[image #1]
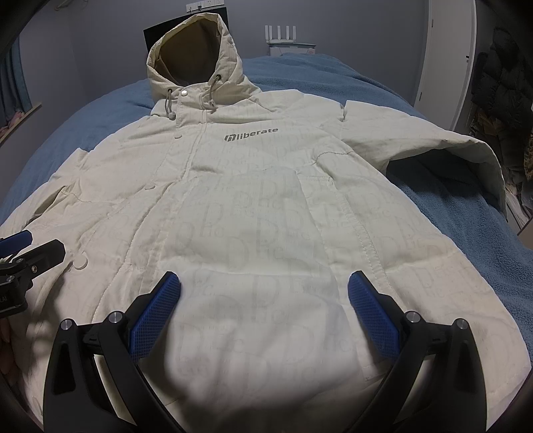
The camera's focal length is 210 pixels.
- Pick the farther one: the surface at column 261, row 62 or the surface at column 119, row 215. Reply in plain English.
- In terms of distance to the camera, between the surface at column 261, row 62 and the surface at column 119, row 215 the larger belongs to the surface at column 261, row 62.
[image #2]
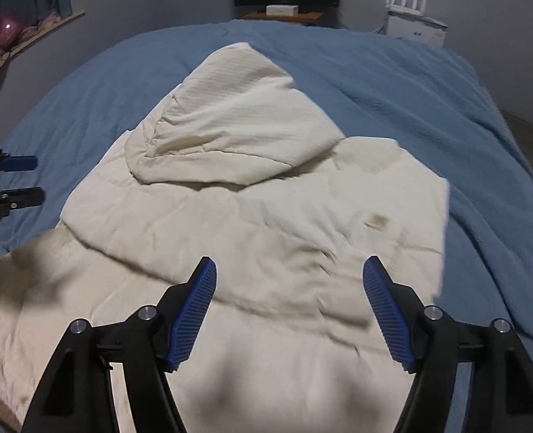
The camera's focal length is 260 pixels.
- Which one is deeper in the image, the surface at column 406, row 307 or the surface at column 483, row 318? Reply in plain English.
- As for the surface at column 483, row 318 and the surface at column 406, row 307, the farther away is the surface at column 483, row 318.
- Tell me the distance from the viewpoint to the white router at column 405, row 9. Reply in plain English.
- From the look of it, the white router at column 405, row 9 is 97.7 centimeters from the camera.
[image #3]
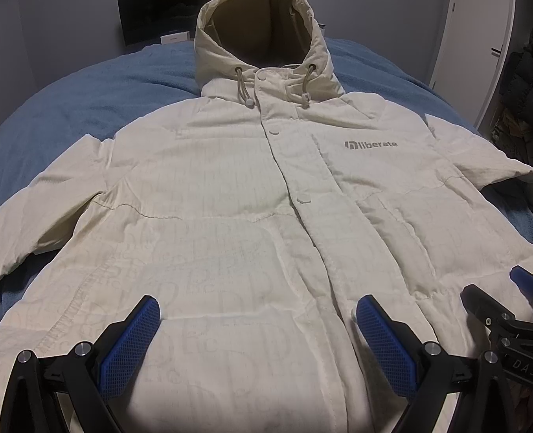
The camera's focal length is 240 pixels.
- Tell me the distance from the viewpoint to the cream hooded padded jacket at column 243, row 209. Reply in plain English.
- Seen from the camera, the cream hooded padded jacket at column 243, row 209 lies at a depth of 23.8 centimeters.
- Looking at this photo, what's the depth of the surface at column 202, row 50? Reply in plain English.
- The camera sees the surface at column 202, row 50 at a depth of 35.8 centimeters.
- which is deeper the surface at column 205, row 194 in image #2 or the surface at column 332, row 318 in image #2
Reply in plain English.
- Of the surface at column 205, row 194 in image #2 and the surface at column 332, row 318 in image #2, the one sitting further away is the surface at column 205, row 194 in image #2.
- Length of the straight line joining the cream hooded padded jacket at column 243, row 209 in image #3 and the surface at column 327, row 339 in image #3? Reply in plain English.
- A string stretched from the cream hooded padded jacket at column 243, row 209 in image #3 to the surface at column 327, row 339 in image #3 would measure 15.7 centimeters.
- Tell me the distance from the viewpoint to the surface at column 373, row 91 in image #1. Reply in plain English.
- Relative to the camera, the surface at column 373, row 91 in image #1 sits at a depth of 38.3 centimeters.
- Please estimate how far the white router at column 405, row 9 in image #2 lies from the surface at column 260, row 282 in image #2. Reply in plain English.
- Measured point to point, the white router at column 405, row 9 in image #2 and the surface at column 260, row 282 in image #2 are 168.0 centimeters apart.
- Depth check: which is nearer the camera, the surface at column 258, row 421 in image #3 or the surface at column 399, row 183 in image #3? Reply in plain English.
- Looking at the surface at column 258, row 421 in image #3 and the surface at column 399, row 183 in image #3, what sits nearer the lens is the surface at column 258, row 421 in image #3.
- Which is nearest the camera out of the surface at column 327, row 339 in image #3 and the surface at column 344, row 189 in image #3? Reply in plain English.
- Of the surface at column 327, row 339 in image #3 and the surface at column 344, row 189 in image #3, the one in front from the camera's view is the surface at column 327, row 339 in image #3.
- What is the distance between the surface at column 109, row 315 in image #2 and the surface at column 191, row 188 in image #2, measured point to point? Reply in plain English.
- The distance of the surface at column 109, row 315 in image #2 from the surface at column 191, row 188 in image #2 is about 17.7 centimeters.
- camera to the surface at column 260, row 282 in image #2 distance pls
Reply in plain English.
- In camera coordinates, the surface at column 260, row 282 in image #2 has a depth of 23.8 centimeters.
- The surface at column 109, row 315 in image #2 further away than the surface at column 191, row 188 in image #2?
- no
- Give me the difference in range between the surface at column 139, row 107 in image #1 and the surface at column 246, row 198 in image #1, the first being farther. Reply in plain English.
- Behind the surface at column 246, row 198 in image #1, at a greater camera distance, sits the surface at column 139, row 107 in image #1, by 34.5 centimeters.
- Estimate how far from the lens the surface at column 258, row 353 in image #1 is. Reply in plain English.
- The distance between the lens and the surface at column 258, row 353 in image #1 is 7.4 centimeters.
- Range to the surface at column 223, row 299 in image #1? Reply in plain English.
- From the lens, the surface at column 223, row 299 in image #1 is about 9.3 centimeters away.
